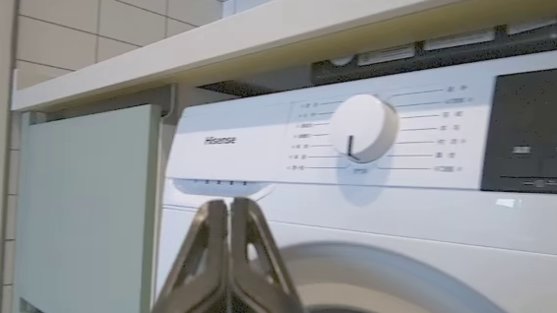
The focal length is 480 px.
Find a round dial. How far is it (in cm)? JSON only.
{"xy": [361, 128], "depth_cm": 40.1}
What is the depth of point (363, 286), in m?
0.389
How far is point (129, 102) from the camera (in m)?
0.832
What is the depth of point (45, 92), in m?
0.971
